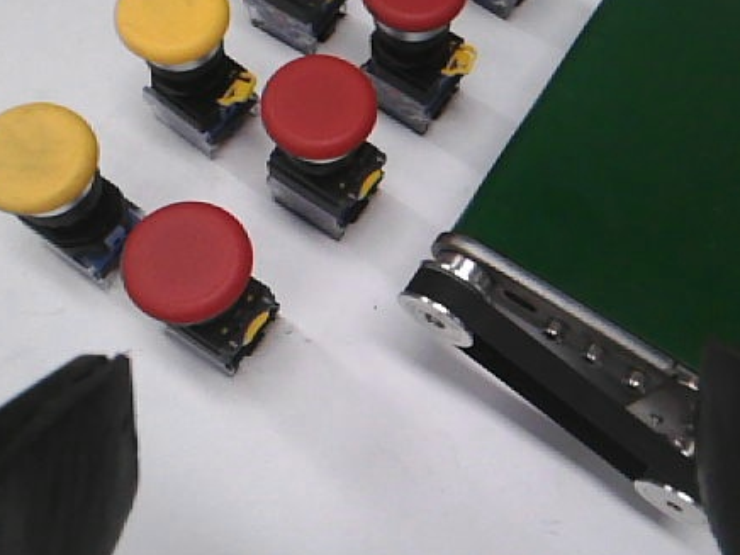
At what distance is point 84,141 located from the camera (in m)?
0.264

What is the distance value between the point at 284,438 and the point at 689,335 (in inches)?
5.74

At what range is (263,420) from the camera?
1.017 feet

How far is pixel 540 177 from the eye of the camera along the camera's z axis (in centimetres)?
26.6

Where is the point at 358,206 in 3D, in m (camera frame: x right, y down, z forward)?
(-0.004, -0.027, 0.320)

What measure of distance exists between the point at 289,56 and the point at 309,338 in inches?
4.97

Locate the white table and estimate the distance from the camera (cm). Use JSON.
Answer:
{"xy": [365, 525], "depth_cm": 29.8}

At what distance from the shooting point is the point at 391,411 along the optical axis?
1.021 feet

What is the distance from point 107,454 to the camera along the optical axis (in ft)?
0.316

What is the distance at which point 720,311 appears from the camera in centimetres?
25.1

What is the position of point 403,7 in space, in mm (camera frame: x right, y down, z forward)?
(11, -92, 279)

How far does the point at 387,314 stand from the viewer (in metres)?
0.323

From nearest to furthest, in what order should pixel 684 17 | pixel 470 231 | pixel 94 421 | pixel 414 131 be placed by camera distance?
pixel 94 421, pixel 470 231, pixel 684 17, pixel 414 131

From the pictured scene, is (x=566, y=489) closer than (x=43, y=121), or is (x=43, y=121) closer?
(x=43, y=121)

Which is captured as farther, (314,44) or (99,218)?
(314,44)

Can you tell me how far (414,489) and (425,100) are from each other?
0.145 metres

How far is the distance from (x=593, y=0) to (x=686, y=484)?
222 mm

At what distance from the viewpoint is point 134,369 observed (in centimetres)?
31.6
